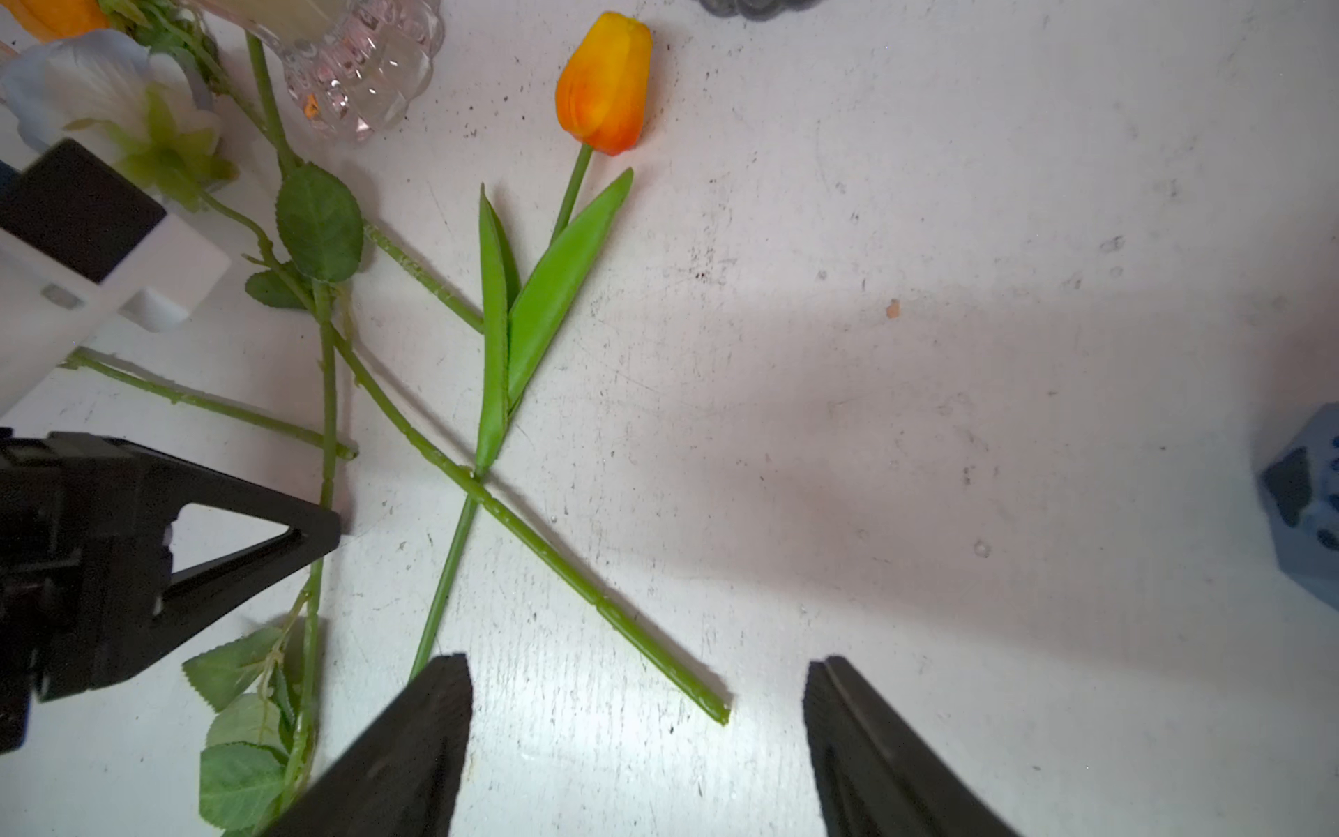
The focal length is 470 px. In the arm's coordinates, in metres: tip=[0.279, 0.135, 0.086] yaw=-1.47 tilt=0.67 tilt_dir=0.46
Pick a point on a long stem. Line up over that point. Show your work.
Long stem: at (178, 396)
Where the gripper would land: (708, 601)
Error right in the image ≈ -0.291 m
Error up in the image ≈ 0.084 m
Image right, in the arm's axes = (cos(yaw), sin(yaw)) = (cos(-1.47), sin(-1.47)) = (0.101, -0.995)
Image up, in the arm's axes = (-sin(yaw), cos(yaw)) = (0.995, 0.101)
Move = error right × image right + error up × image up = -0.291 × (0.101, -0.995) + 0.084 × (0.995, 0.101) = (0.054, 0.298) m
New position = tip + move = (0.279, 0.135) + (0.054, 0.298) = (0.333, 0.433) m
Distance to move = √(0.054² + 0.298²) = 0.303 m
Lined up already (within 0.02 m)? 0.303 ≥ 0.02, so no
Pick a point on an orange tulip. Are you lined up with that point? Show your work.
Orange tulip: at (602, 85)
Where the gripper would land: (708, 601)
Error right in the image ≈ -0.032 m
Error up in the image ≈ 0.176 m
Image right, in the arm's axes = (cos(yaw), sin(yaw)) = (cos(-1.47), sin(-1.47)) = (0.101, -0.995)
Image up, in the arm's axes = (-sin(yaw), cos(yaw)) = (0.995, 0.101)
Move = error right × image right + error up × image up = -0.032 × (0.101, -0.995) + 0.176 × (0.995, 0.101) = (0.172, 0.050) m
New position = tip + move = (0.279, 0.135) + (0.172, 0.050) = (0.451, 0.185) m
Distance to move = √(0.172² + 0.050²) = 0.179 m
Lined up (within 0.02 m)? 0.179 ≥ 0.02, so no
